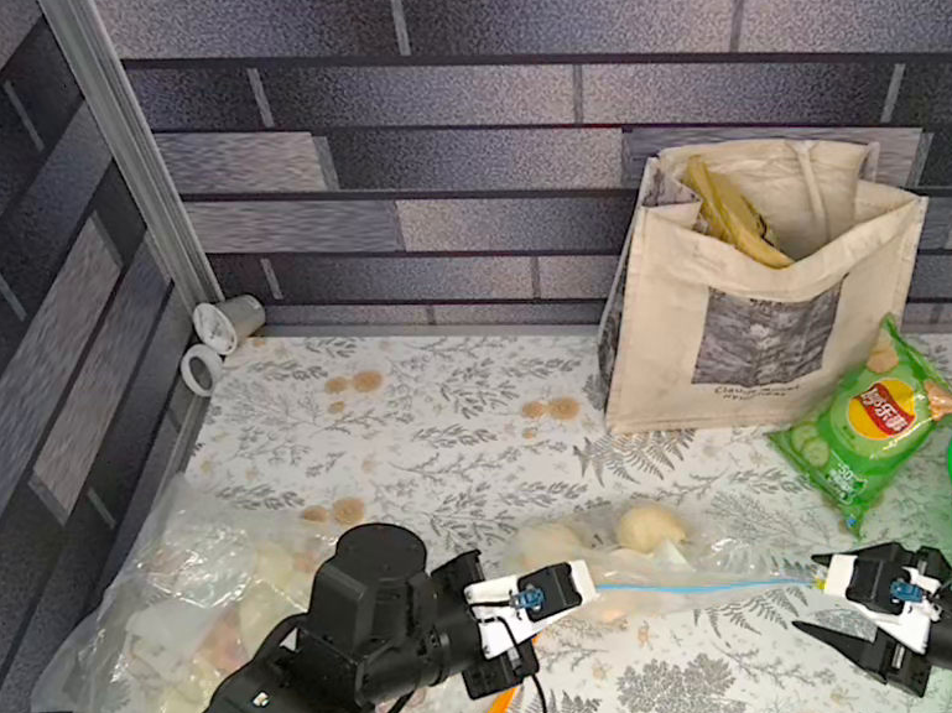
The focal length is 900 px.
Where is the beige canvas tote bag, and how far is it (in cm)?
(742, 284), 91.1 cm
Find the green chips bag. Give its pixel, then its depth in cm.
(848, 448), 101.4 cm
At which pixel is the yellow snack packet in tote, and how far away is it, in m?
(727, 211), 0.969 m
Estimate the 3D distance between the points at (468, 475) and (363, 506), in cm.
12.8
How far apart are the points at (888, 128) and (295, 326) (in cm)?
83.0
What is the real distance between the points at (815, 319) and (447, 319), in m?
0.54
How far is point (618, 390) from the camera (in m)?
1.08
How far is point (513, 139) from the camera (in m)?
1.05
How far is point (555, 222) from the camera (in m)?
1.14
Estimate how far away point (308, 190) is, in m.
1.10
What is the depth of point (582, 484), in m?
1.08
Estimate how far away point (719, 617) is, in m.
0.97
